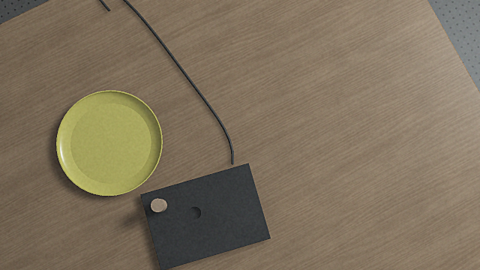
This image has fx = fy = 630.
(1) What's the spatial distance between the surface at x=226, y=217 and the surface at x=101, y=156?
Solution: 19.0 centimetres
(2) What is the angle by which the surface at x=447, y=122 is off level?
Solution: 0°
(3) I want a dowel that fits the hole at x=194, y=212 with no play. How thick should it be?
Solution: 1.7 centimetres
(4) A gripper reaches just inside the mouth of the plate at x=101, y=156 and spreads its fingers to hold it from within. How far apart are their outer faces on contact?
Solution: 14.0 centimetres
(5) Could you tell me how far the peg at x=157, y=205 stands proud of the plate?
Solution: 3.1 centimetres
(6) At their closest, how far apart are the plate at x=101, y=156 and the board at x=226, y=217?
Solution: 1.0 centimetres
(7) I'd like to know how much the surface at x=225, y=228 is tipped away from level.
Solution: 0°
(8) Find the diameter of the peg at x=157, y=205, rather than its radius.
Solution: 1.8 centimetres
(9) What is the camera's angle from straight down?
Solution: 7°
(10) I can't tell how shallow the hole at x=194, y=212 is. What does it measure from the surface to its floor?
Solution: 0.5 centimetres
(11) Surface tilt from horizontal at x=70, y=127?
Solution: 19°
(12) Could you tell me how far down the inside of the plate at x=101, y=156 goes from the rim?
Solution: 0.9 centimetres
